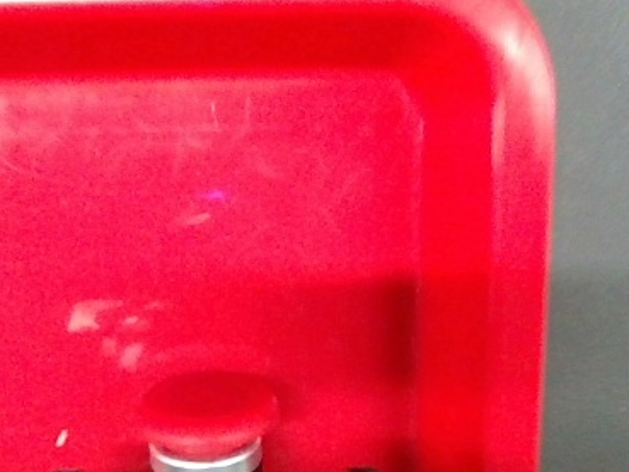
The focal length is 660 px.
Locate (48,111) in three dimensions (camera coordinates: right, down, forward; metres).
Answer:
(-0.070, -0.033, 0.170)

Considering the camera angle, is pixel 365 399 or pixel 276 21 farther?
pixel 365 399

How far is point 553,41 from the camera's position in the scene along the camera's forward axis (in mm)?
186

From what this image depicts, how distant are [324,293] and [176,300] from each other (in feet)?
0.14

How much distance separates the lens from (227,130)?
0.578ft

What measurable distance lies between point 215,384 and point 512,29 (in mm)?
116

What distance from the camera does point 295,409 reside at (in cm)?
18.7

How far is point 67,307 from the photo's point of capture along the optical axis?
176 mm

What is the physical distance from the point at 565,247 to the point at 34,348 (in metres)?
0.15

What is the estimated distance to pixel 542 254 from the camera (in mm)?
160

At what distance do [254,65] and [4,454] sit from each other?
0.13 m

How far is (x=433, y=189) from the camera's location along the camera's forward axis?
179mm

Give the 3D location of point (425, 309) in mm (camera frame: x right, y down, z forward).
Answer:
(30, 21, 186)

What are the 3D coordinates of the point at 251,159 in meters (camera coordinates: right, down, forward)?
(-0.017, -0.020, 0.178)

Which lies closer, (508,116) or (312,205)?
(508,116)

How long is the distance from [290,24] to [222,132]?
3.4cm

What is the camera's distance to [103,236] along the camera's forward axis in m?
0.17

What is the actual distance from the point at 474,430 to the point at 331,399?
4.1 centimetres

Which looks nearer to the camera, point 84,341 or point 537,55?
point 537,55

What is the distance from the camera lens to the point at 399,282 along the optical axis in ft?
0.61

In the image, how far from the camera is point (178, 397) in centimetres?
17.4
